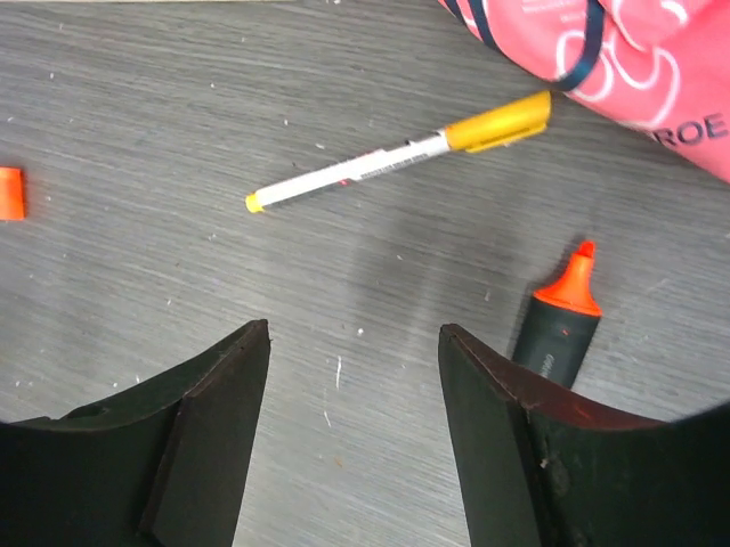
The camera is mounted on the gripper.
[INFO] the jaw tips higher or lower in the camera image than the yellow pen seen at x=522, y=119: lower
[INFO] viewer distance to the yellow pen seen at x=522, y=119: 17.4 centimeters
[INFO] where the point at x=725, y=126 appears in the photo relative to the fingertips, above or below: above
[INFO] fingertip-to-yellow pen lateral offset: 6.6 centimeters right
